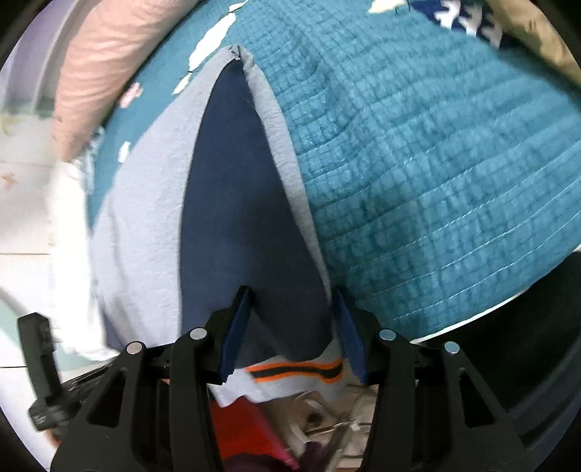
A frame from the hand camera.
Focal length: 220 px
Does the navy sleeve seen at column 247, row 218 lie farther from the camera than the teal quilt seen at column 435, row 163?

Yes.

Not the pixel distance, the real one: how far is the teal quilt seen at column 435, row 163 from the navy sleeve seen at column 247, row 218, in centimetres?

10.6

The spot at column 449, row 118 is how far from the camera, in centimetres?

8.5

How far from the camera would you say the spot at column 137, row 95 is, in centimetres?

29.8

Tell me the distance between the spot at column 423, row 73 and the spot at column 259, row 230. In centimetres, please.

13.7

